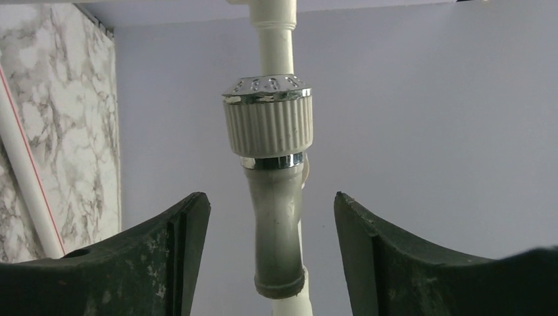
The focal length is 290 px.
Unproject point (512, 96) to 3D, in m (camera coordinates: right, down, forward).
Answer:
(0.606, -0.166, 0.738)

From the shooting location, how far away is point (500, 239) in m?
0.696

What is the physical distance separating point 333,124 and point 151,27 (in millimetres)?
548

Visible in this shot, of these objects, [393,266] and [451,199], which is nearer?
[393,266]

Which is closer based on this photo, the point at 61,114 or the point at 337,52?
the point at 61,114

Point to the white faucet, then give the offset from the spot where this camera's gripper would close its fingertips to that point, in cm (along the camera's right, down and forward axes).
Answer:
(275, 224), offset (0.3, 0.8, -3.0)

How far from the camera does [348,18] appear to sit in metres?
0.759

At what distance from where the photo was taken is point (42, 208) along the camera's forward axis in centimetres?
41.8

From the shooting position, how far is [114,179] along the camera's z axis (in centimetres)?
67.3

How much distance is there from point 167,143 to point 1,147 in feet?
1.140

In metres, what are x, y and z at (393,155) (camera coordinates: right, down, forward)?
(0.284, -0.010, 0.716)

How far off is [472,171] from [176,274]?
80.4 centimetres

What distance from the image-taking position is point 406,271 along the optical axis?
61 mm

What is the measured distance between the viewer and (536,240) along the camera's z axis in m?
0.695

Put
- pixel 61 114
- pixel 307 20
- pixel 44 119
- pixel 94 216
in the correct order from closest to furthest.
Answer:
1. pixel 44 119
2. pixel 61 114
3. pixel 94 216
4. pixel 307 20

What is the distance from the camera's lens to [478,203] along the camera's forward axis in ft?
2.314

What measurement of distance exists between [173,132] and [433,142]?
2.173 feet

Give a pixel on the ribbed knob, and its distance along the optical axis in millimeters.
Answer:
(268, 126), 112 millimeters

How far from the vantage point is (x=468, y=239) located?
696 mm
